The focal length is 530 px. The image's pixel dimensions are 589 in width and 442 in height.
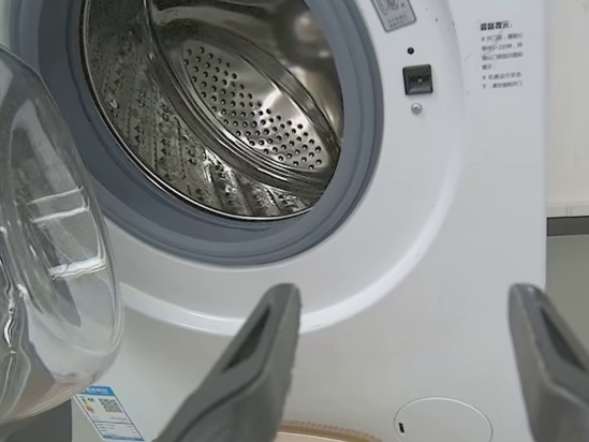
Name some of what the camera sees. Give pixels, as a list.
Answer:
- door (44, 233)

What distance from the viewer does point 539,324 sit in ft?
0.292

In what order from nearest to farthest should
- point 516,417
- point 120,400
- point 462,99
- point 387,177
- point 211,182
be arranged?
1. point 462,99
2. point 387,177
3. point 516,417
4. point 120,400
5. point 211,182

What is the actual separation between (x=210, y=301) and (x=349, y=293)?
0.161 meters

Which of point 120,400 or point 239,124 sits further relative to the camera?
point 239,124

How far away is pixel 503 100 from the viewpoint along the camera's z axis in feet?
1.270

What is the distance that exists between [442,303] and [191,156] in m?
0.513

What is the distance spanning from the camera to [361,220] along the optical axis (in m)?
0.501

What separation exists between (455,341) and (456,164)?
18.9 centimetres

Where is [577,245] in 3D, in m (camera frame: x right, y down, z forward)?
(0.563, 0.044, 0.990)

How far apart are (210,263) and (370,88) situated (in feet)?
0.847

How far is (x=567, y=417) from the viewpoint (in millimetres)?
73

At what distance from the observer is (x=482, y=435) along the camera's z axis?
22.21 inches

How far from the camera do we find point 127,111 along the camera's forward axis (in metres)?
0.803

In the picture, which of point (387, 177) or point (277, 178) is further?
point (277, 178)

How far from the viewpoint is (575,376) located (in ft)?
0.250

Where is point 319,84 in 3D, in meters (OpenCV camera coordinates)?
(0.038, -0.204, 0.826)

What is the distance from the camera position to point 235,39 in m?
0.854
